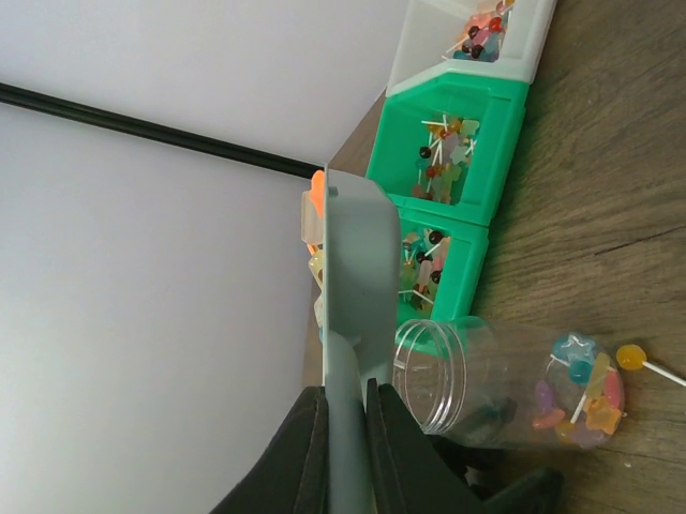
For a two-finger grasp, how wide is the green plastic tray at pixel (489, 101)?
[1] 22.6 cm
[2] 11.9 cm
2
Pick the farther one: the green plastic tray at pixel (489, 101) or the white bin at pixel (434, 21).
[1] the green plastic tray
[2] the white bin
2
